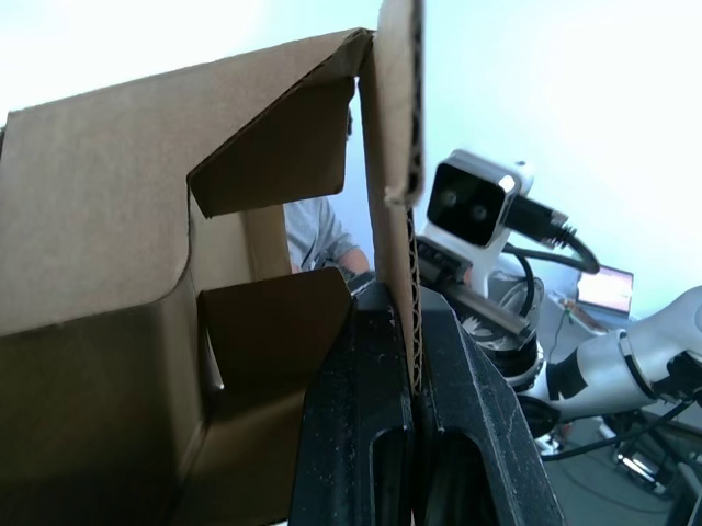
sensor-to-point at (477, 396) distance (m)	0.062
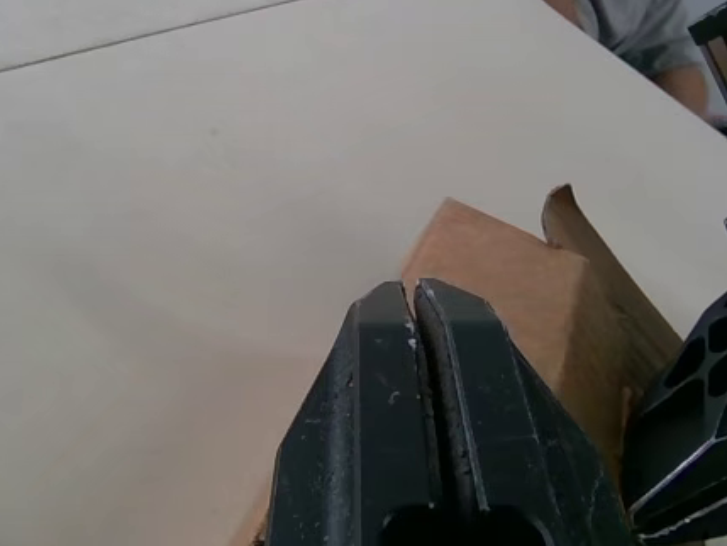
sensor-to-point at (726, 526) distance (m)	0.098
